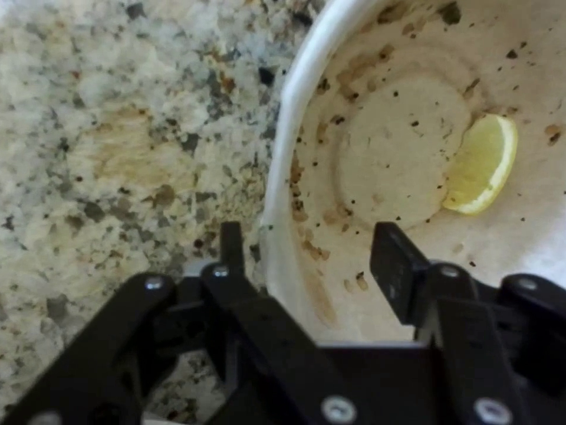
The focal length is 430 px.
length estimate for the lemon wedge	53 millimeters
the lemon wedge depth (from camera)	226 millimeters
